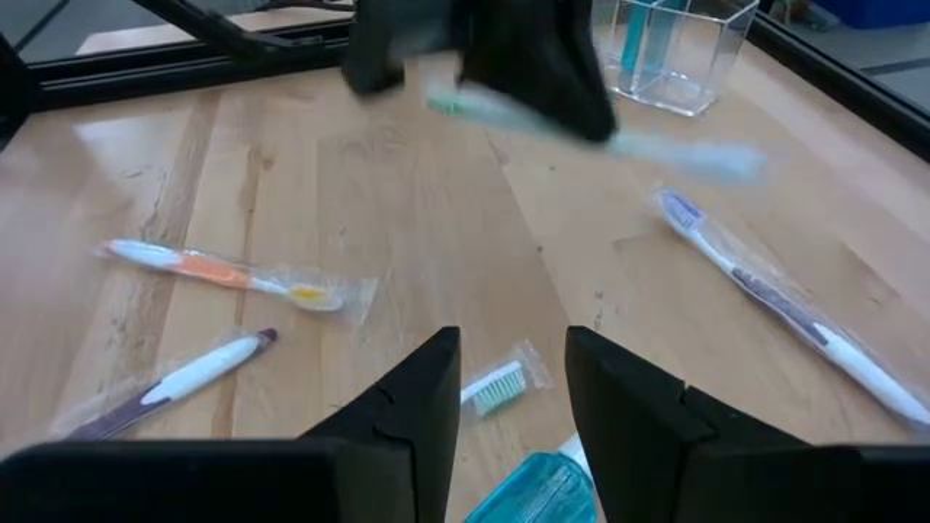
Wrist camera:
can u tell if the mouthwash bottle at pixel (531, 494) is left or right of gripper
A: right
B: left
A
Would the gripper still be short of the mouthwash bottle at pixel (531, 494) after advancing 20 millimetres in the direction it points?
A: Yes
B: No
A
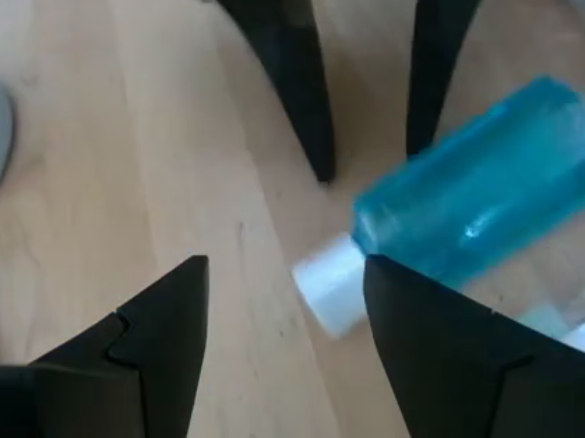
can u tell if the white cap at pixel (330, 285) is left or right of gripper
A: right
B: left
A
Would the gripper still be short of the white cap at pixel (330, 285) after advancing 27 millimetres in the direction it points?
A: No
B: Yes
A
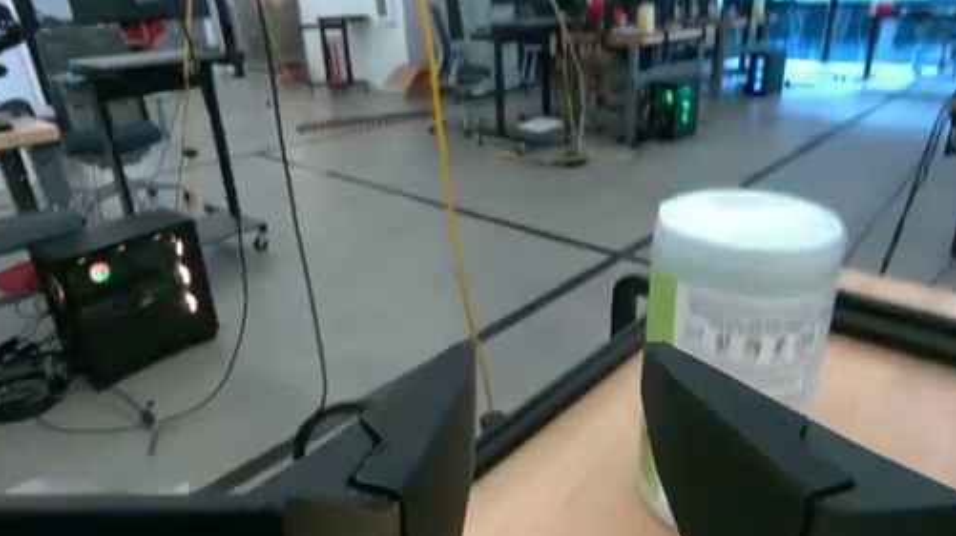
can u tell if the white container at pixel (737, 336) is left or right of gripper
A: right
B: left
A
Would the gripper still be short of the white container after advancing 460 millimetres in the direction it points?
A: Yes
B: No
B
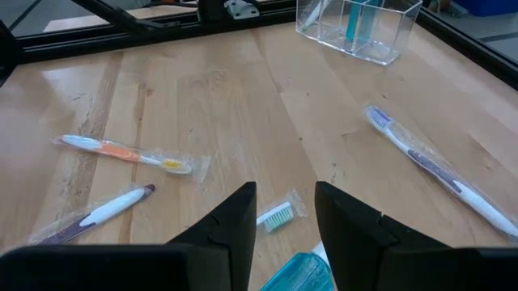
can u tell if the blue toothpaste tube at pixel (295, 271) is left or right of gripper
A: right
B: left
A
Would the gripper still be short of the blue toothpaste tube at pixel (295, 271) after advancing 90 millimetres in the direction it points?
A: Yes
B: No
B
